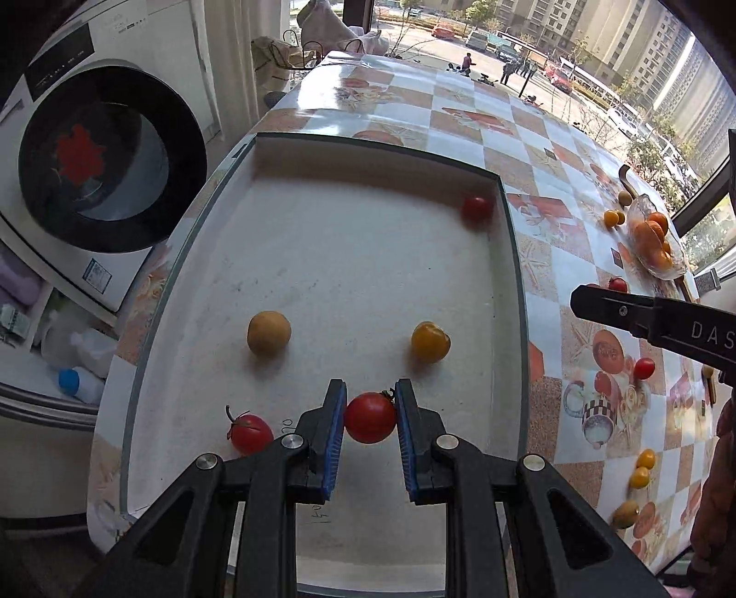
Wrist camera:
Is a tan round fruit visible? (Y/N) -> Y
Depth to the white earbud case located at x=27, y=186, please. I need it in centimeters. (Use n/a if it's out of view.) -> n/a
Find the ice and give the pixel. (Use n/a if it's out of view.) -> n/a
How far back from the lens is the yellow fruit located at x=430, y=342 (centimeters)? (Use n/a if it's out of view.) -> ~15.0 centimeters
